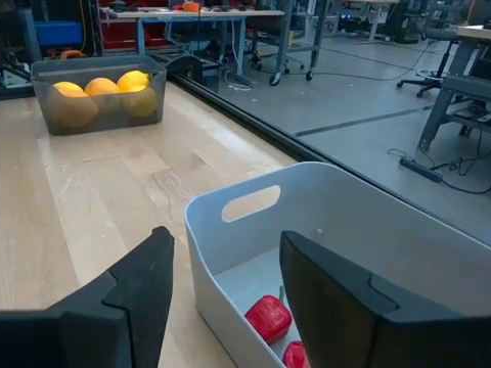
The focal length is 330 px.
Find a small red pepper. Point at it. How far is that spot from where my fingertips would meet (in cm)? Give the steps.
Where the fingertips would meet: at (232, 242), depth ~ 10.9 cm
Small red pepper: at (269, 317), depth ~ 20.9 cm
Forward = object depth - fingertip depth = 20.9 - 10.9 = 10.0 cm
Right of the fingertips ~ 3.4 cm
Down from the fingertips ~ 6.5 cm
Total distance = sqrt(forward**2 + right**2 + down**2) = sqrt(10.0**2 + 3.4**2 + 6.5**2) = 12.4 cm
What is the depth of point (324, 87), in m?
3.753
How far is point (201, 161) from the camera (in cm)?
44.2
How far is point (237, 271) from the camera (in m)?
0.272
